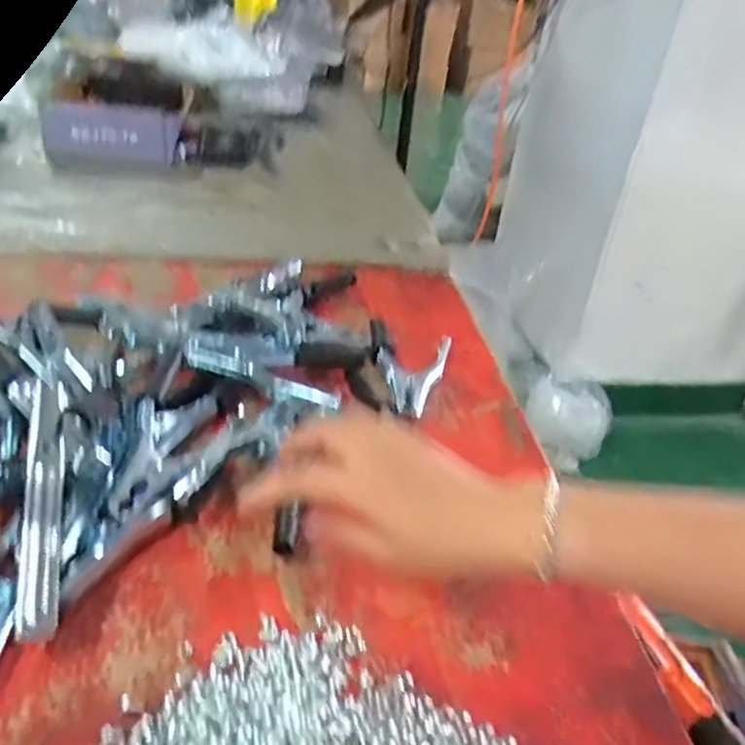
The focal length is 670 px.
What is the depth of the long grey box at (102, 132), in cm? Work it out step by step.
Edges: (40, 129), (180, 134)
Actual span ≈ 21.0 cm
Span in pixels = √((180 - 40)² + (134 - 129)²) = 140 px
Distance = focal length × actual span / span in pixels = 670 × 21.0 / 140 = 100.5 cm
